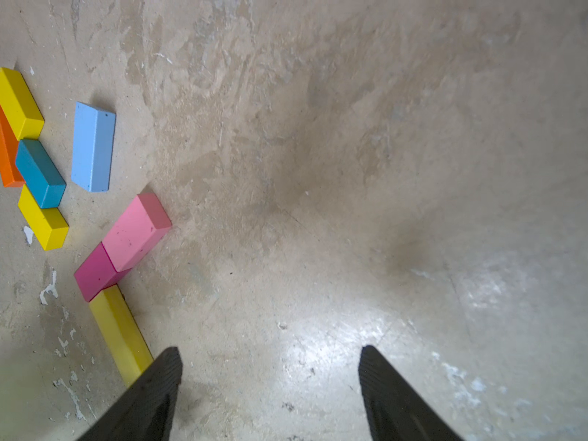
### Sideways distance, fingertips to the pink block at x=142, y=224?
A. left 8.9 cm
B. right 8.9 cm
A

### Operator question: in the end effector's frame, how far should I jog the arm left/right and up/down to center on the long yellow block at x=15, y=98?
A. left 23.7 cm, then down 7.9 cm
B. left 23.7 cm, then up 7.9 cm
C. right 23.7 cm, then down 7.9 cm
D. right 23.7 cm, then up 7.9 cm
B

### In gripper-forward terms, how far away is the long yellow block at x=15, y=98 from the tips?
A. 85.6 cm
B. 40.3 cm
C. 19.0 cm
C

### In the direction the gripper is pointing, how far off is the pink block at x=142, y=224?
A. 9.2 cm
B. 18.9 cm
A

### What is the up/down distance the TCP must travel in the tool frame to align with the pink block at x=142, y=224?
up 0.7 cm

